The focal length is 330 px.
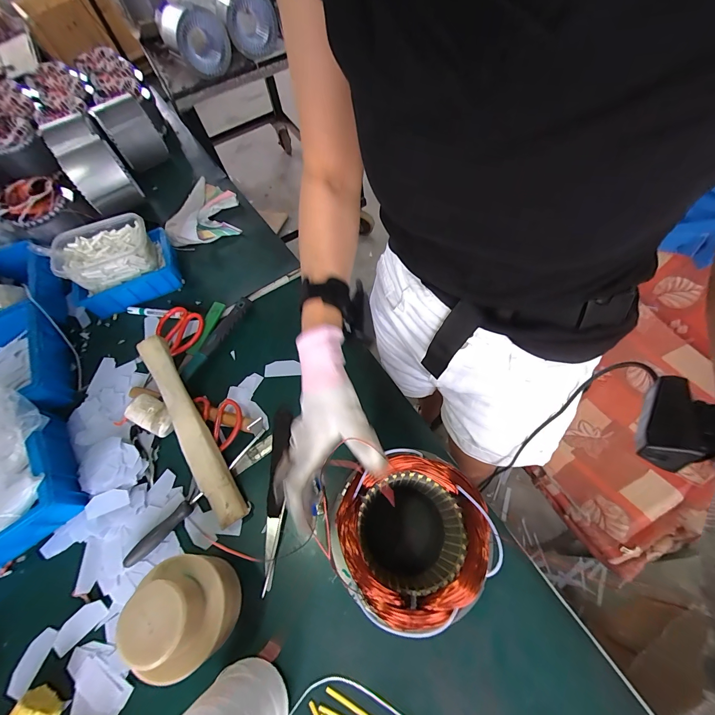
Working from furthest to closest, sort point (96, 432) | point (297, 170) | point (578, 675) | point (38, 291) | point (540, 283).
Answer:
1. point (297, 170)
2. point (38, 291)
3. point (96, 432)
4. point (578, 675)
5. point (540, 283)

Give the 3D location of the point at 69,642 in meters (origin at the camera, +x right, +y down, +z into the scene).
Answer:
(-0.368, 0.365, 0.417)

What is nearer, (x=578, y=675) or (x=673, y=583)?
(x=578, y=675)

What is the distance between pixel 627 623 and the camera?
89.4 centimetres

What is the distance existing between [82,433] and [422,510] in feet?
1.838

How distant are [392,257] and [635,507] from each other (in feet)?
2.049

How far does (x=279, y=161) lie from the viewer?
2006mm

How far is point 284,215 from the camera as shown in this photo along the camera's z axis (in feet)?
5.947

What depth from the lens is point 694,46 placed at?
124 millimetres

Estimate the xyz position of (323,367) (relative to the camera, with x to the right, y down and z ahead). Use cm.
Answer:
(-3.2, 0.9, 30.4)

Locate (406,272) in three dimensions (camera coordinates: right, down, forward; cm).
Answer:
(6.0, -10.5, 40.1)

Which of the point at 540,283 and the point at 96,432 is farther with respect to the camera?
the point at 96,432

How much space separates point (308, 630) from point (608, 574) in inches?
40.56

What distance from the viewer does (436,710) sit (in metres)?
0.360

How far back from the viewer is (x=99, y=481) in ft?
1.600

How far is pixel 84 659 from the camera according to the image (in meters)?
0.407

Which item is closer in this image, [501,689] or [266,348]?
[501,689]

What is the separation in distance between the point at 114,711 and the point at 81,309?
629 millimetres

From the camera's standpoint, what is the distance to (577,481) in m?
0.631

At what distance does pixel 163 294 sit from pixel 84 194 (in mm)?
326

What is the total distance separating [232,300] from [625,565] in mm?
879

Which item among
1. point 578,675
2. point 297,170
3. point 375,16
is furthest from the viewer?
point 297,170

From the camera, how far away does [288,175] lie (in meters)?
1.961
